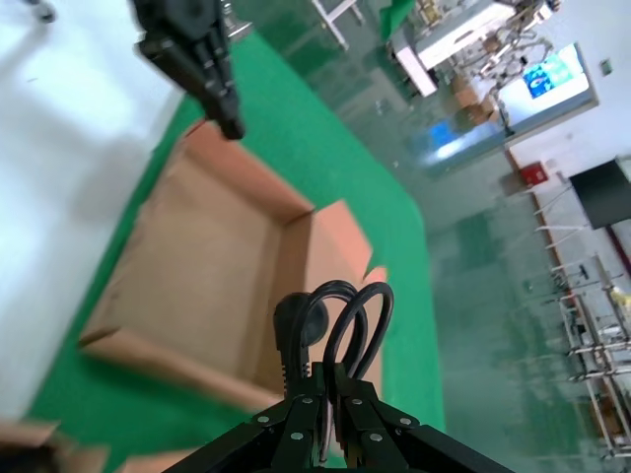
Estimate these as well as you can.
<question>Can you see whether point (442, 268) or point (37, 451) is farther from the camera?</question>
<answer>point (442, 268)</answer>
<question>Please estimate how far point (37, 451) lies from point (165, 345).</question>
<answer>11.6 cm</answer>
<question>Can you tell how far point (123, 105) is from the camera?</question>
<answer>41.9 cm</answer>
